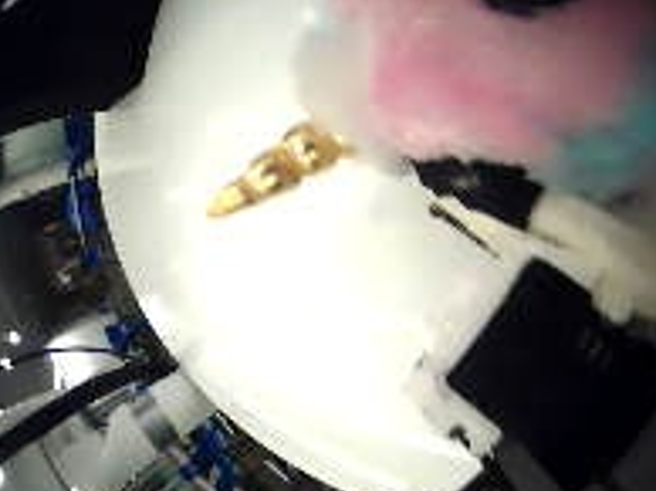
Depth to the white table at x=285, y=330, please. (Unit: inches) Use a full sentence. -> The white table at x=285, y=330 has a depth from the camera of 5.5 inches.
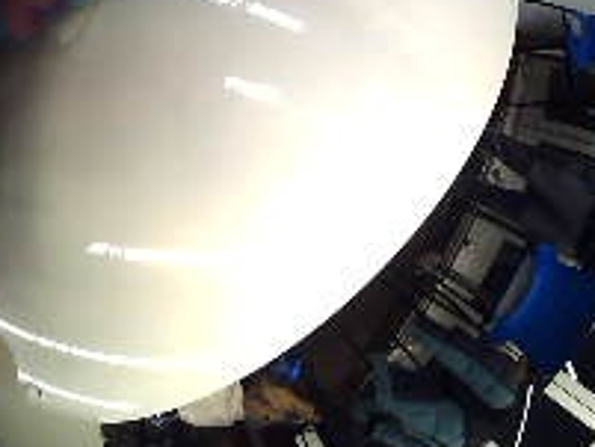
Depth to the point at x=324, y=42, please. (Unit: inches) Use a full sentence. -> The point at x=324, y=42 has a depth from the camera of 2.6 inches.
